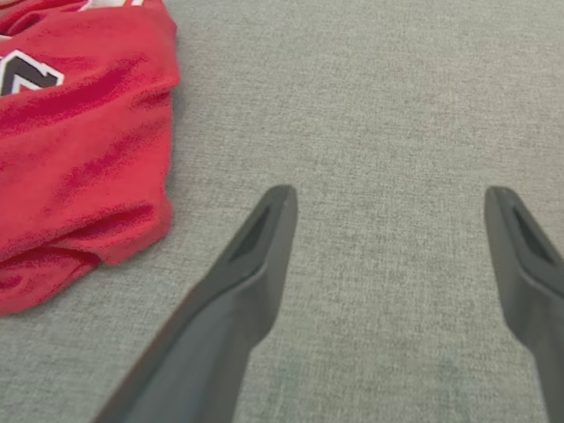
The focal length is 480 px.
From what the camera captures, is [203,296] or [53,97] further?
[53,97]

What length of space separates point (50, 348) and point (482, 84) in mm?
209

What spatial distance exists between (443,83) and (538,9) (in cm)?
12.8

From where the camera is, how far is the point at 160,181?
0.591ft

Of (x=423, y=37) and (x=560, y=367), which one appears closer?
(x=560, y=367)

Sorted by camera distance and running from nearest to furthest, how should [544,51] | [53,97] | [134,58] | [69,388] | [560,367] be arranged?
[560,367], [69,388], [53,97], [134,58], [544,51]

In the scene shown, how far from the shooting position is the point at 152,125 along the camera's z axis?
195 millimetres

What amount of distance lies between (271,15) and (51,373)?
225 mm

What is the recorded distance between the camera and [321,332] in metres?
0.152

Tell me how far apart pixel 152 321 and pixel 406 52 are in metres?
0.184

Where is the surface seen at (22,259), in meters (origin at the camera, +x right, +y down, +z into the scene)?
(-0.079, 0.014, 0.164)

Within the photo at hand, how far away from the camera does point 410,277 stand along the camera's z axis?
159 mm

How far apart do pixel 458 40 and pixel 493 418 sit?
8.10 inches

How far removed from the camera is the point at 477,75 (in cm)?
22.7

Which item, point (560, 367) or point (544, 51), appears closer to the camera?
point (560, 367)

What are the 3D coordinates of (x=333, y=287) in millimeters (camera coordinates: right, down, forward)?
(18, 26, 161)

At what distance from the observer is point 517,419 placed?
0.128m

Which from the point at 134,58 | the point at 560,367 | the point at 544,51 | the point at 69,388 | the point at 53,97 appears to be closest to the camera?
the point at 560,367

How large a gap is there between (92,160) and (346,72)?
0.128 m

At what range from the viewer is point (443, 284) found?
0.155 meters

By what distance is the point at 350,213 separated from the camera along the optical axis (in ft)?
0.587

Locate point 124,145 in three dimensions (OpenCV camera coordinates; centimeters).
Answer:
(-5.6, -2.4, 18.3)

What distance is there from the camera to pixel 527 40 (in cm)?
24.9
